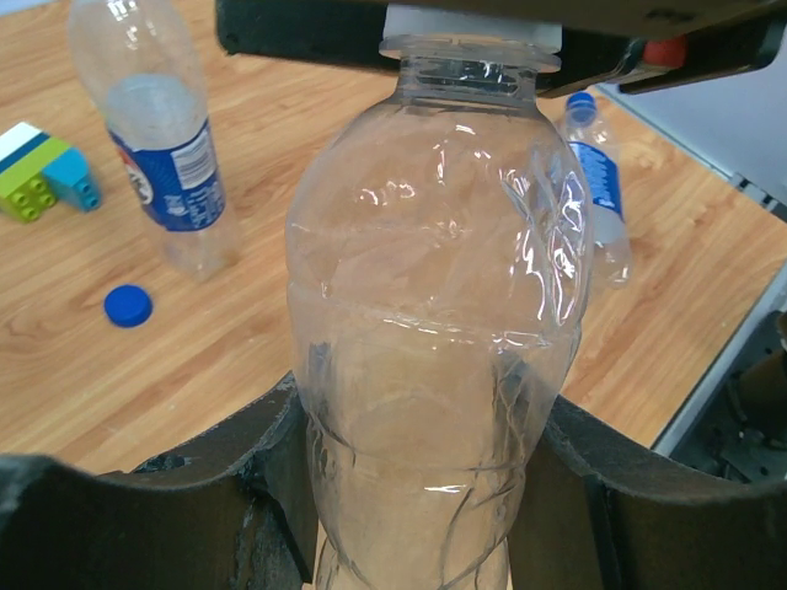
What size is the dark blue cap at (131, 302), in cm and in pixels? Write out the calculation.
Physical size ≈ 3.0 cm
Endpoints: (112, 322), (144, 290)
Size in the image = √((144 − 112)² + (322 − 290)²) = 45 px
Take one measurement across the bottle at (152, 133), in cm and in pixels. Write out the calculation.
Physical size ≈ 5.3 cm
Endpoints: (118, 148), (207, 112)
Size in the image = √((207 − 118)² + (148 − 112)²) = 96 px
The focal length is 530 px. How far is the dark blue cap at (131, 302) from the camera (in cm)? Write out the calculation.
Depth = focal length × physical size ÷ size in the image = 530 × 3.0 ÷ 45 = 35.3 cm
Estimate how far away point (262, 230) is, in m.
0.437
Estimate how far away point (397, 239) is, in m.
0.089
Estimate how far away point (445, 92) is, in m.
0.091
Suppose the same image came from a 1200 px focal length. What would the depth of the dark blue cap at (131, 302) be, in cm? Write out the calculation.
Depth = focal length × physical size ÷ size in the image = 1200 × 3.0 ÷ 45 = 80.0 cm
